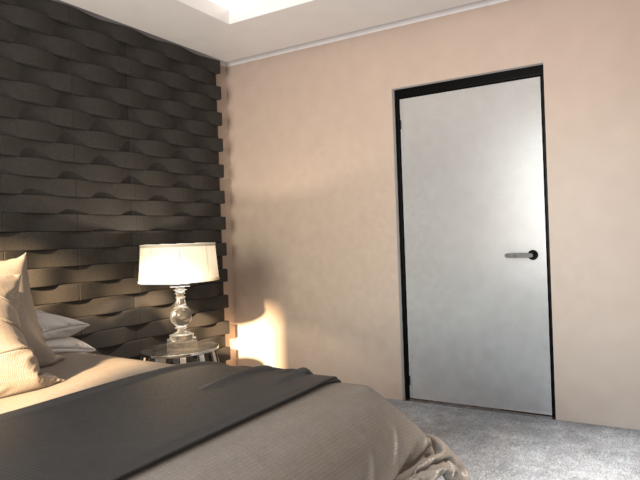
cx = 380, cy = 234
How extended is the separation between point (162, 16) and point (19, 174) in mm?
1259

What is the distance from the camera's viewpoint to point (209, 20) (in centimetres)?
346

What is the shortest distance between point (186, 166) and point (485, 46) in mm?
2187

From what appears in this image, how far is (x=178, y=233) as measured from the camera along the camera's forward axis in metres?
3.85

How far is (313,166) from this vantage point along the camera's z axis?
13.2 feet

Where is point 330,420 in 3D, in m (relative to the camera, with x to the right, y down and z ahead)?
(-0.15, 0.57, 1.69)

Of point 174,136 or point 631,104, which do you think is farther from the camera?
point 174,136

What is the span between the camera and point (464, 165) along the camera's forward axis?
3.52 metres

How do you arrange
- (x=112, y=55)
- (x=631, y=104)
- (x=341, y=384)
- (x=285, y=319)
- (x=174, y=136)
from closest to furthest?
(x=341, y=384)
(x=631, y=104)
(x=112, y=55)
(x=174, y=136)
(x=285, y=319)

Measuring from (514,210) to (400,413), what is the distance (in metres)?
1.75

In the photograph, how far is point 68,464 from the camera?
4.06 ft

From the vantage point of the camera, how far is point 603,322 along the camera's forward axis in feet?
10.1

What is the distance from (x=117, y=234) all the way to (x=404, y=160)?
188 centimetres

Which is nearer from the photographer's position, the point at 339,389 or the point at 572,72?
the point at 339,389

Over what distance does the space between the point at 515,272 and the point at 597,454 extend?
1.11 meters

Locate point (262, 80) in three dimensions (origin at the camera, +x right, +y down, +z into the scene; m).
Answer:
(-0.90, -1.19, 4.23)

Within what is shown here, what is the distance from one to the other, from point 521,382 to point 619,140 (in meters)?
1.53

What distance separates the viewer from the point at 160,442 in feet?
4.48

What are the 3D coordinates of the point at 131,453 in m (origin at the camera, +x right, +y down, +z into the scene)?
(-0.59, 0.52, 1.30)

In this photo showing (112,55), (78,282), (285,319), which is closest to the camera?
(78,282)

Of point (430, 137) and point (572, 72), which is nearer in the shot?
point (572, 72)

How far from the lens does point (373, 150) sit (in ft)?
12.4

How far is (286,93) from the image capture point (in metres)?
4.12
